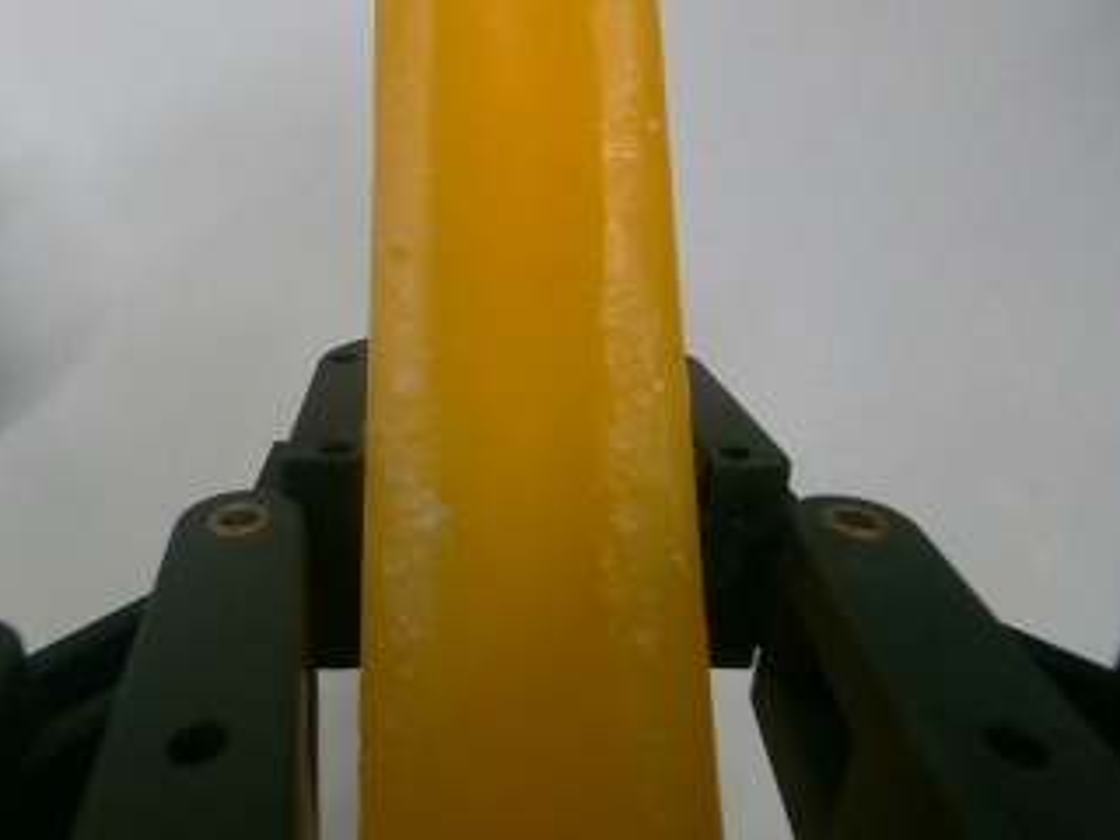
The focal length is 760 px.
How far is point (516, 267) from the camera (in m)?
0.08
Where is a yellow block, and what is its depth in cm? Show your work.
Pixel: (533, 631)
Edges: (369, 420), (687, 420)
Apparent size = 687 − 369 = 318 px
True size ≈ 3.2 cm
Depth = focal length × true size / apparent size = 760 × 3.2 / 318 = 7.6 cm
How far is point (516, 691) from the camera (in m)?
0.07
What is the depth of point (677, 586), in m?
0.07
